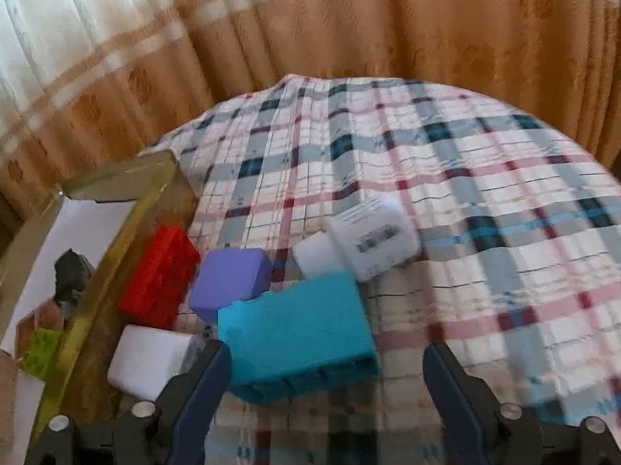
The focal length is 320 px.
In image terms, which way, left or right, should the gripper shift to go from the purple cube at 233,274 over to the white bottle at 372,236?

right

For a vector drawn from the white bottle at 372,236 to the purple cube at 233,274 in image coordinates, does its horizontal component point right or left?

left

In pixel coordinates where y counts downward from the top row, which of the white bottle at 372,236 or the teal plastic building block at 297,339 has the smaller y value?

the white bottle

